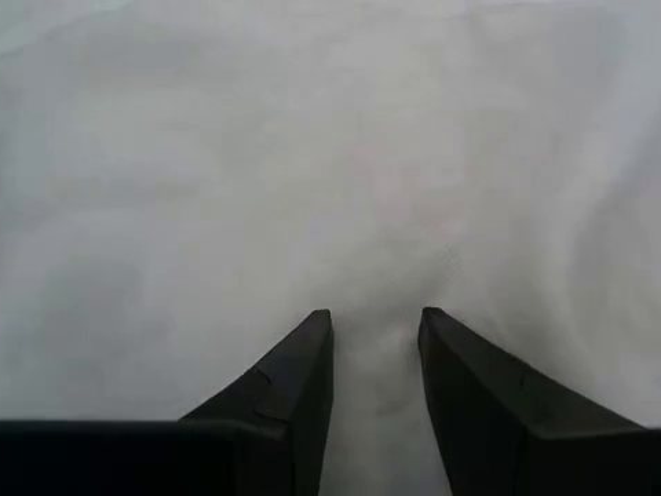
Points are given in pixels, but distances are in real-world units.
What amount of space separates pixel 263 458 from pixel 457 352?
0.154 ft

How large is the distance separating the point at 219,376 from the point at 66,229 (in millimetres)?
74

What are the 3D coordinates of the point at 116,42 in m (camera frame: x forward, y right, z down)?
(0.167, -0.080, -0.077)

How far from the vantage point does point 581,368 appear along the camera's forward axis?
10.9 cm

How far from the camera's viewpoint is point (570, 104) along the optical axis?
13.1 cm

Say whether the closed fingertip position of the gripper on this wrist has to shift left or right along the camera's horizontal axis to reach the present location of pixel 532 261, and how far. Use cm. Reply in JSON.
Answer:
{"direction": "right", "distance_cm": 4.4}

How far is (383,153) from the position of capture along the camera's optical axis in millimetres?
138

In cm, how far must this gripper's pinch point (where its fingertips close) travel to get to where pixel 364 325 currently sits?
1.3

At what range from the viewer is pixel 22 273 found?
14.7cm

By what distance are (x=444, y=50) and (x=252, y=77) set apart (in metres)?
0.065

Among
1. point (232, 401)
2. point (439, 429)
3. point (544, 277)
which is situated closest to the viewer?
point (232, 401)

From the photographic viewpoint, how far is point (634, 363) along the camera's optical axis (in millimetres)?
107

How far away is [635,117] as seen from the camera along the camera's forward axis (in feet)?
0.409

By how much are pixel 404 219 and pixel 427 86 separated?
0.153 ft

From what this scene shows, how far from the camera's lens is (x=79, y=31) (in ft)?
0.558

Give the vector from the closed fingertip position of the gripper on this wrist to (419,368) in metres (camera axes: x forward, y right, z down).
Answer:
(0.008, 0.012, 0.013)

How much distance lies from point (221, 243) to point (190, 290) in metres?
0.017

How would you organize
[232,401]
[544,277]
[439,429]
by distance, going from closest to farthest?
[232,401]
[439,429]
[544,277]

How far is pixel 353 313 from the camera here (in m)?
0.123

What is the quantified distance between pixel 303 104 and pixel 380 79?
0.087 feet

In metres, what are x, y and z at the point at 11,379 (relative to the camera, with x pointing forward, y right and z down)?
(0.140, -0.100, 0.041)

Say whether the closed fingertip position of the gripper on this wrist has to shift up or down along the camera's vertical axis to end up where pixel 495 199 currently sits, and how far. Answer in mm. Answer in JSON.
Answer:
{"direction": "up", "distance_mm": 33}

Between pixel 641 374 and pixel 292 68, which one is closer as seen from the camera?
pixel 641 374

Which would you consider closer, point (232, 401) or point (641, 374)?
point (232, 401)

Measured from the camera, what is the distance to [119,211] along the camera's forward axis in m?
0.148

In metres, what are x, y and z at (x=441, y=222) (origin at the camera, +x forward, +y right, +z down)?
(0.128, 0.032, -0.007)
